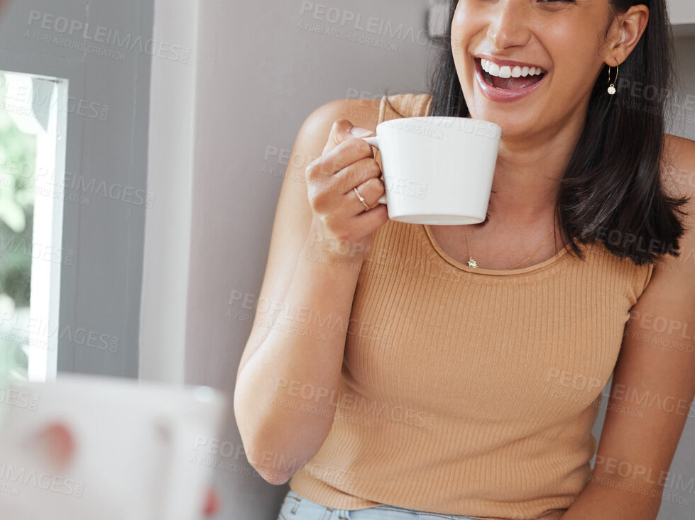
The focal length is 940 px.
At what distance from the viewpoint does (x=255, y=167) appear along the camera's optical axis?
1.09m

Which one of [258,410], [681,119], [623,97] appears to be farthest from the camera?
[681,119]

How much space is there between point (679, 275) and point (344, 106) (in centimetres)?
44

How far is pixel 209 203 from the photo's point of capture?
3.37ft

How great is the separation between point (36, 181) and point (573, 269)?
0.61 m

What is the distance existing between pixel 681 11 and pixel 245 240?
695 millimetres

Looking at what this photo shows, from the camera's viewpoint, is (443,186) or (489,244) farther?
(489,244)

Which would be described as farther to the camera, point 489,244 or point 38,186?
point 489,244

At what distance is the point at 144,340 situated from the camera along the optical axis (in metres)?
1.01

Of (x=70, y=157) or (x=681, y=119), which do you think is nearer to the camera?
(x=70, y=157)

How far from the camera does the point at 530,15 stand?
1.03m

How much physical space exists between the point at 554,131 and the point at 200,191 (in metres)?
0.44

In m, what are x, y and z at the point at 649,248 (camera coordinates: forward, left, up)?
(1.11, -0.35, 0.01)

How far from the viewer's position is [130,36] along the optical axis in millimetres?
964

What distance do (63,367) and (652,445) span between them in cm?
67

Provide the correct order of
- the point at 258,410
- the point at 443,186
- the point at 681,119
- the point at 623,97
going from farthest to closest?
the point at 681,119
the point at 623,97
the point at 258,410
the point at 443,186

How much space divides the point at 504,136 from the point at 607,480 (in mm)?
410

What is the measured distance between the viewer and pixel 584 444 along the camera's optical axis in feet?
3.79

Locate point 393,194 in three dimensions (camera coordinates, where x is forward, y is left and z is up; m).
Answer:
(0.80, -0.04, 0.06)

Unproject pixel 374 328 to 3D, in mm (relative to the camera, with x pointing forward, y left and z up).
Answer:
(1050, -29, -75)

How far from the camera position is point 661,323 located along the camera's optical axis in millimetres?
1120

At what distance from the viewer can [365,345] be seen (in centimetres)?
105

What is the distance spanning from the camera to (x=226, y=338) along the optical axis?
1.08 meters
